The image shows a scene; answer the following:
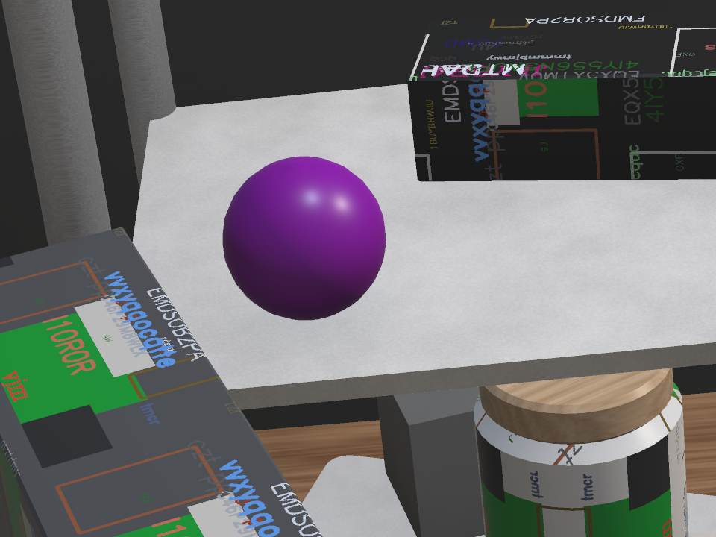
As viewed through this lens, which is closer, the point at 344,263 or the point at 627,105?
the point at 344,263

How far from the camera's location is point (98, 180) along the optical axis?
24.70 inches

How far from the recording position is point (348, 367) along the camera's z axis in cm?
66.6

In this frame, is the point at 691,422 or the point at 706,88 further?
the point at 691,422

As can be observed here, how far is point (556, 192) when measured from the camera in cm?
74.5

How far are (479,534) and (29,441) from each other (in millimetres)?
433

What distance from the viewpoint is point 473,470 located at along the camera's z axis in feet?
3.032

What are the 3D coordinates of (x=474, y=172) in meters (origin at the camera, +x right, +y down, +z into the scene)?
(0.037, -0.030, 0.754)

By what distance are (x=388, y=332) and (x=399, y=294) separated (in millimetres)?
21

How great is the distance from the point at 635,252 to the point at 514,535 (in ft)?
0.439

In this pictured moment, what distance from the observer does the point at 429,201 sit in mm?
748

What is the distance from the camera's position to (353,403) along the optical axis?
1.267 metres

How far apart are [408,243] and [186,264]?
6.8cm

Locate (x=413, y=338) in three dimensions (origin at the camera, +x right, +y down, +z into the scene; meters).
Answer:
(0.016, 0.020, 0.676)

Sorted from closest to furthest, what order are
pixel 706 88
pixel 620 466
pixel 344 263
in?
pixel 344 263, pixel 706 88, pixel 620 466

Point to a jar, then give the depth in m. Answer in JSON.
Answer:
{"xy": [583, 457], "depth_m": 0.772}

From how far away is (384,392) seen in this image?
0.664 metres

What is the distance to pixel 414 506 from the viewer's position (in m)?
0.933
